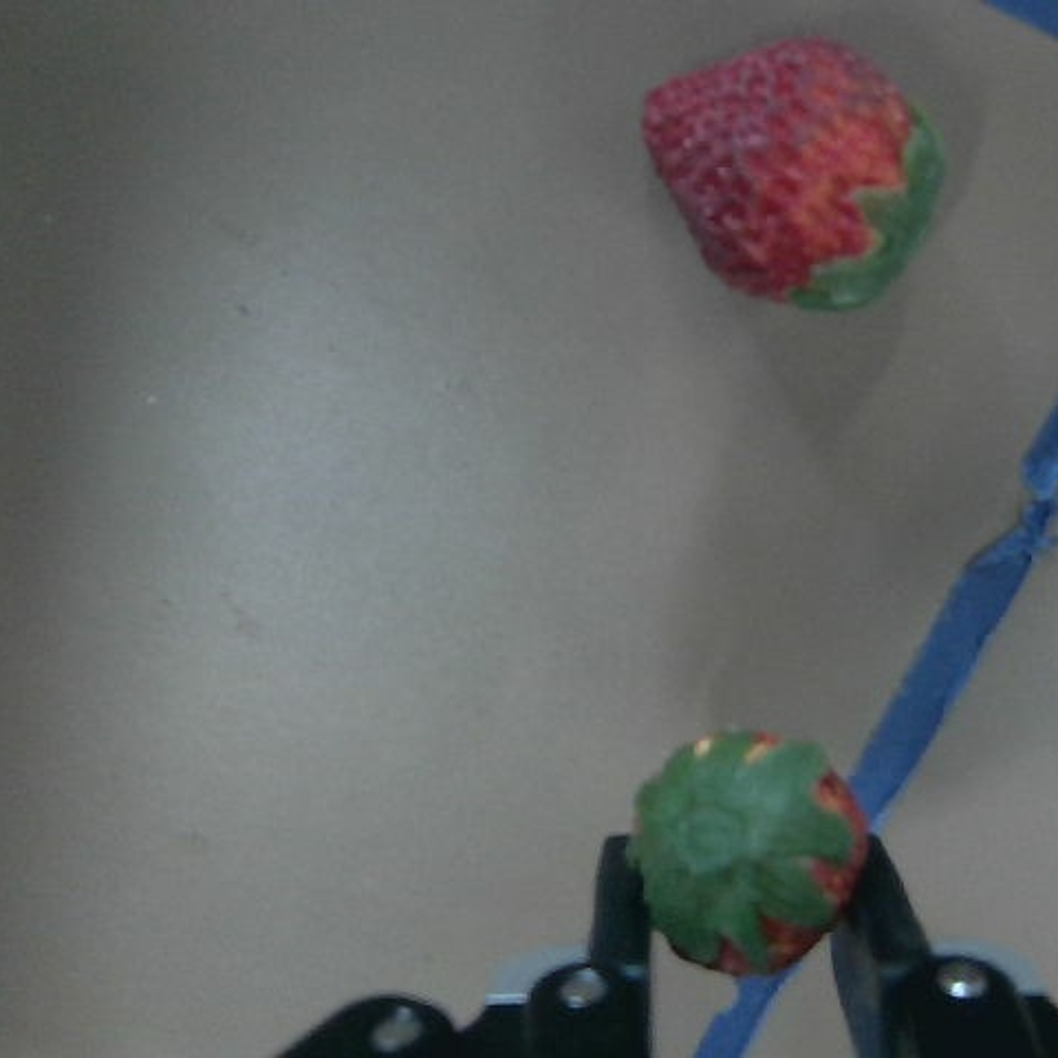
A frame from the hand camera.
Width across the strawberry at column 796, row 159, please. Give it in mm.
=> About 31 mm.
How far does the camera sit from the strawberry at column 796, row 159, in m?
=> About 0.118 m.
